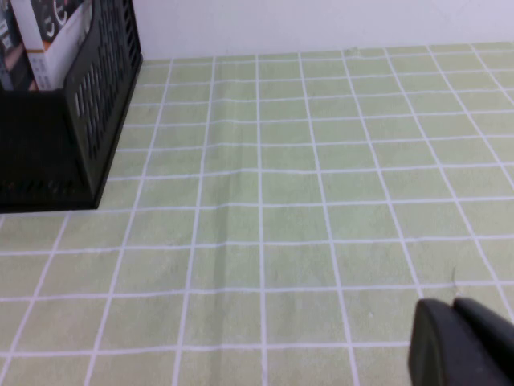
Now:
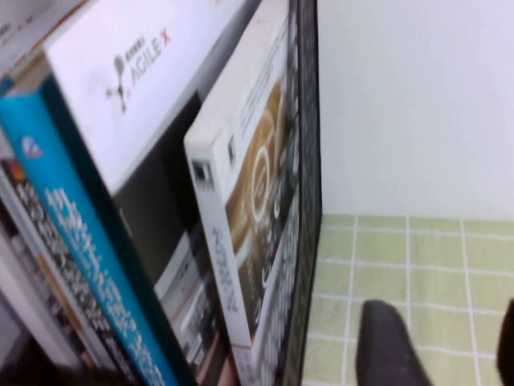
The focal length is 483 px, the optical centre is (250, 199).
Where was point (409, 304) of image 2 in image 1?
[211, 102]
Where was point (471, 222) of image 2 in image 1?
[264, 55]
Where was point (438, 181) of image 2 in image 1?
[232, 14]
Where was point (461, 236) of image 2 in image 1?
[255, 63]
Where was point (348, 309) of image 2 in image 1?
[160, 110]
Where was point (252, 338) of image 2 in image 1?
[45, 45]
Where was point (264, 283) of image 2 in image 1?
[57, 15]
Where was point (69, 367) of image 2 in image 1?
out of view
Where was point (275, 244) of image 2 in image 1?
[71, 0]
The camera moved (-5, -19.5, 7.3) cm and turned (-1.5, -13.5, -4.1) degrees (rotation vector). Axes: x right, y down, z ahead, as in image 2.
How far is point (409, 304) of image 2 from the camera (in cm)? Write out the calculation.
Match in image 1: (211, 102)
Lens distortion: small
Corrected for the turn = (211, 102) rotated by (1.5, 13.5, 4.1) degrees = (333, 89)
Disparity in y = 89 - 304 = -215 px
Pixels from centre = 89 - 199 = -110 px
Depth = (focal length · move down - pixels from centre · move ahead) / disparity = (483 · (-19.5) - (-110) · 7.3) / (-215) = (-9418.5 - (-803)) / (-215) = -8615.5 / (-215) = 40.1 cm
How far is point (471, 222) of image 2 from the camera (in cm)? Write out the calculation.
Match in image 1: (264, 55)
Lens distortion: small
Corrected for the turn = (264, 55) rotated by (1.5, 13.5, 4.1) degrees = (393, 41)
Disparity in y = 41 - 222 = -181 px
Pixels from centre = 41 - 199 = -158 px
Depth = (focal length · move down - pixels from centre · move ahead) / disparity = (483 · (-19.5) - (-158) · 7.3) / (-181) = (-9418.5 - (-1153.4)) / (-181) = -8265.1 / (-181) = 45.7 cm
